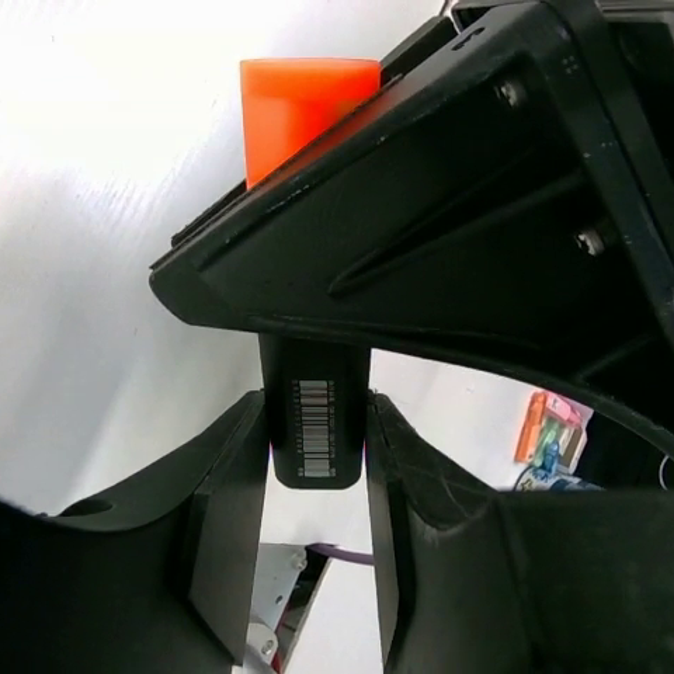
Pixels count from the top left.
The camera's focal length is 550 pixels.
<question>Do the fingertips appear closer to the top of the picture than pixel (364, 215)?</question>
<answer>no</answer>
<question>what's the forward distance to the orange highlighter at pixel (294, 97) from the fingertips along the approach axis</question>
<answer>0.5 centimetres</answer>
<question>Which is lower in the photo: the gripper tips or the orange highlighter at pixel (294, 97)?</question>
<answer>the gripper tips</answer>
